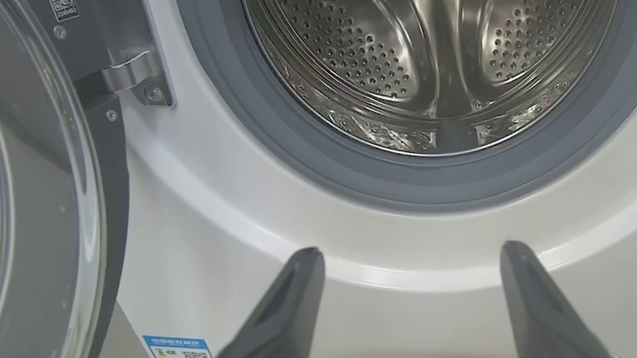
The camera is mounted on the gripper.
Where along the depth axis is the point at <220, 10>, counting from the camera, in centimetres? Depth: 30.8 centimetres.
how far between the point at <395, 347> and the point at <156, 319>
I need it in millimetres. Approximately 235 millimetres.
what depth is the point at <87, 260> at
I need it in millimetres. Approximately 207 millimetres.
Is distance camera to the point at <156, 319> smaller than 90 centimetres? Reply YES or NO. YES
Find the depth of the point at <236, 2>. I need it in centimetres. It's roughly 33.2 centimetres from the lens.
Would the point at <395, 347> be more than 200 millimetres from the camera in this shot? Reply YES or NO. YES
